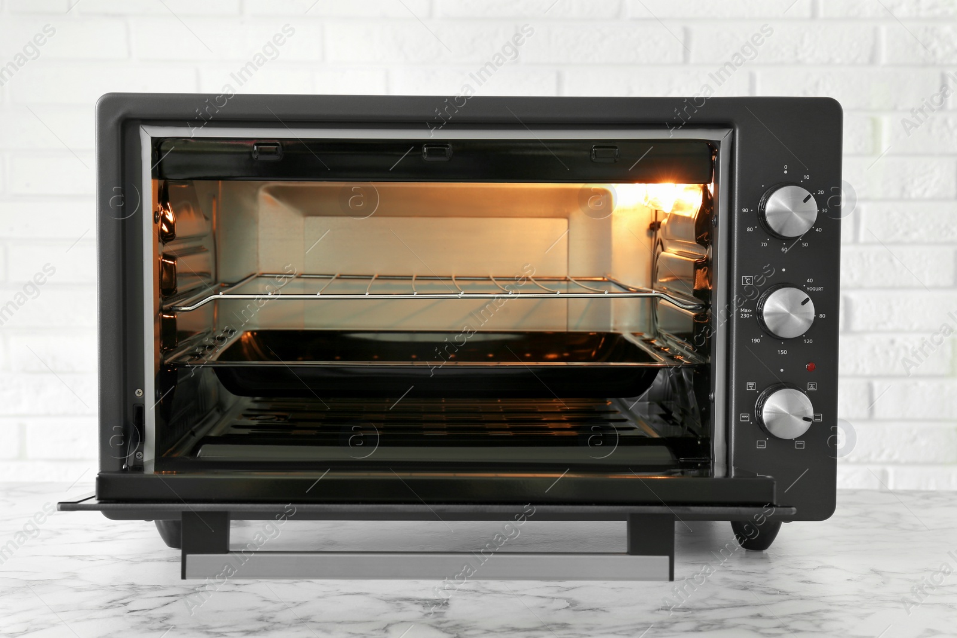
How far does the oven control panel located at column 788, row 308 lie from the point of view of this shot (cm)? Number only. 76.7
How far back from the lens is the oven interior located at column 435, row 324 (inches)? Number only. 36.6
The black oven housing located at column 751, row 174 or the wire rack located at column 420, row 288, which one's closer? black oven housing
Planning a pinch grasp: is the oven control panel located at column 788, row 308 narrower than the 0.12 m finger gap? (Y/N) Y.
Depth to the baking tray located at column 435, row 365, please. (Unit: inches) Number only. 33.2
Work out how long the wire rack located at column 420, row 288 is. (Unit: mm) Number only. 412
